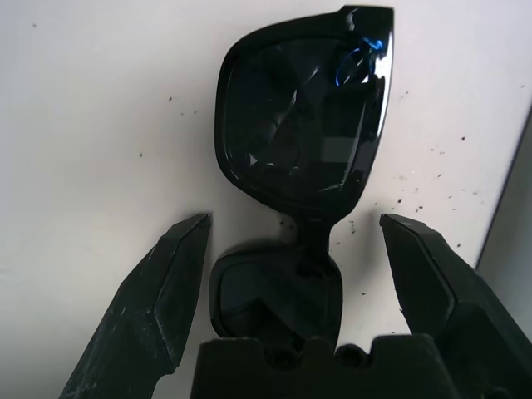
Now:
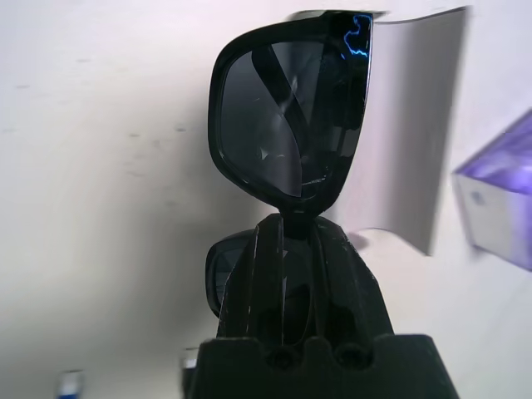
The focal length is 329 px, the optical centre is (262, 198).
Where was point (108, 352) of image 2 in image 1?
out of view
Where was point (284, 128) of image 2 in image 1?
moved
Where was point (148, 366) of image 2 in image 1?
out of view
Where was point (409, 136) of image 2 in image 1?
out of view
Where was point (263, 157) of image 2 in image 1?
moved
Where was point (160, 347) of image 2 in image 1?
out of view
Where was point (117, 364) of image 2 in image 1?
out of view
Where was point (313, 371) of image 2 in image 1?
on the gripper
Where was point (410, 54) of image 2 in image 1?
out of view
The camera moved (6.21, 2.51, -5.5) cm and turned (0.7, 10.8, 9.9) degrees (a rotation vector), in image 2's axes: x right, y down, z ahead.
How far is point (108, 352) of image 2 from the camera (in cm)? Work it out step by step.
Match in image 1: out of view, so can't triangulate
Depth ~ 21.4 cm
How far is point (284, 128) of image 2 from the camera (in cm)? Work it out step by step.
Match in image 1: it moved, so can't triangulate
Depth ~ 11.3 cm
